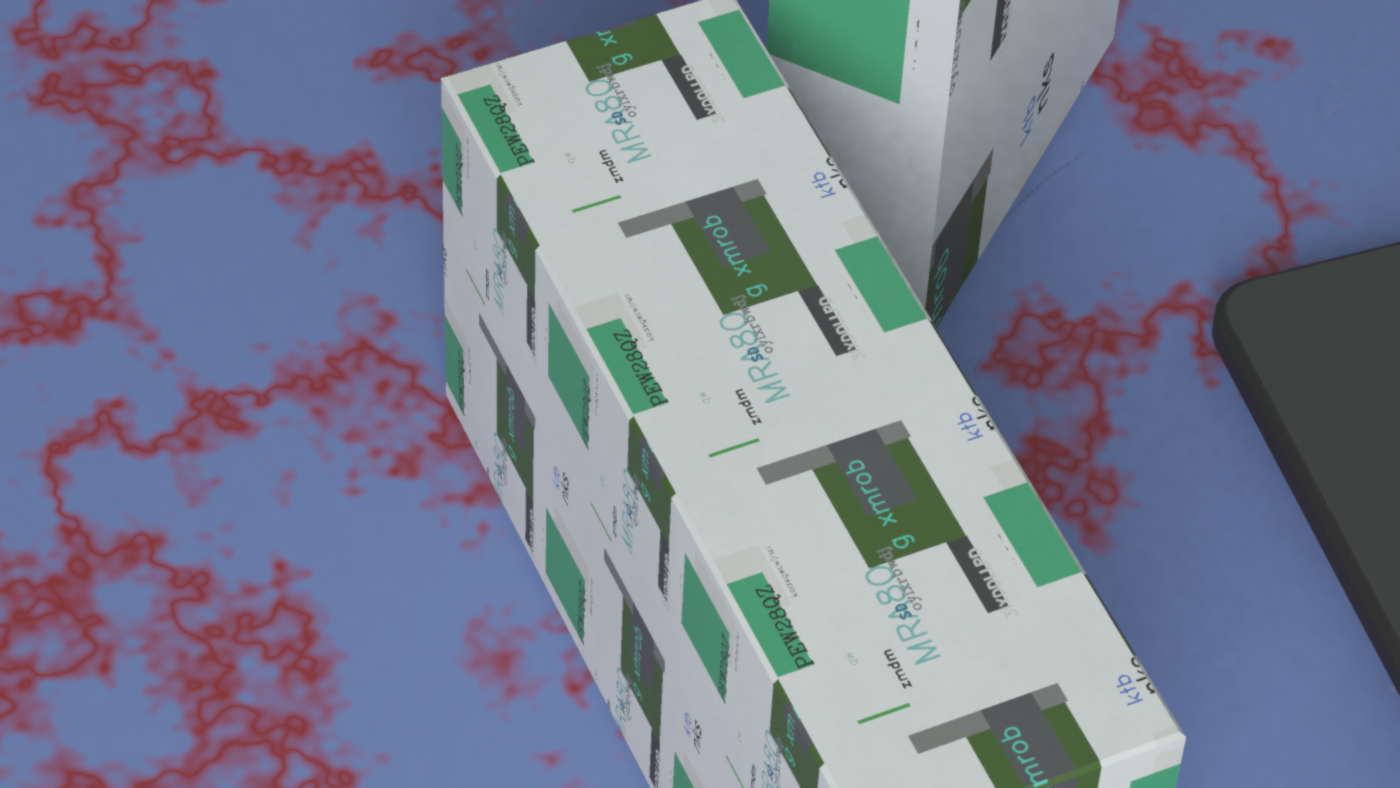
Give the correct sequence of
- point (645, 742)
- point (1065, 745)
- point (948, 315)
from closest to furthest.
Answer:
point (1065, 745) < point (645, 742) < point (948, 315)

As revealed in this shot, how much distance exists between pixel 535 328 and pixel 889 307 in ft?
0.203

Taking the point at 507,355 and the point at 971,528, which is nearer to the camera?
the point at 971,528

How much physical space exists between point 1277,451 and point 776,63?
0.383 ft

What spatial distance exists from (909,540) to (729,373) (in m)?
0.043

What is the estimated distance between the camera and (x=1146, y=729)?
0.691 metres

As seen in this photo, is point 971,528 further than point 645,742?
No

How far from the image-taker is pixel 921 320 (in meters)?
0.740

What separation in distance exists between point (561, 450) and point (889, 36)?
0.301ft

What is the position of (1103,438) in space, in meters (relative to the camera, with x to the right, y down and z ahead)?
(0.074, 0.008, 0.837)

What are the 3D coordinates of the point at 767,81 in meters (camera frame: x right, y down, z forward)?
(0.011, -0.053, 0.772)

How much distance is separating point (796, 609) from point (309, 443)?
155 millimetres

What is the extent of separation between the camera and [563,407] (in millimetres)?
762

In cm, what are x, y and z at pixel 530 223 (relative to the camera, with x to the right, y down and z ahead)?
(-2.8, -2.8, 75.0)

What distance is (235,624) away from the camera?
2.638ft

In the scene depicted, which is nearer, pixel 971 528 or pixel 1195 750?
pixel 971 528

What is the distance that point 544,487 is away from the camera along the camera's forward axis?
790 mm

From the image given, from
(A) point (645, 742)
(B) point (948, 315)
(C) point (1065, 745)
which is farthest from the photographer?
(B) point (948, 315)

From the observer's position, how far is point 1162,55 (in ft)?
2.944

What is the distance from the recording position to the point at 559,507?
30.88 inches

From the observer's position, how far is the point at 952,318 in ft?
2.800

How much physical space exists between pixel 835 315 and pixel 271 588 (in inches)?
5.06

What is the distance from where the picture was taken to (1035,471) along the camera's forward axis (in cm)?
83.1
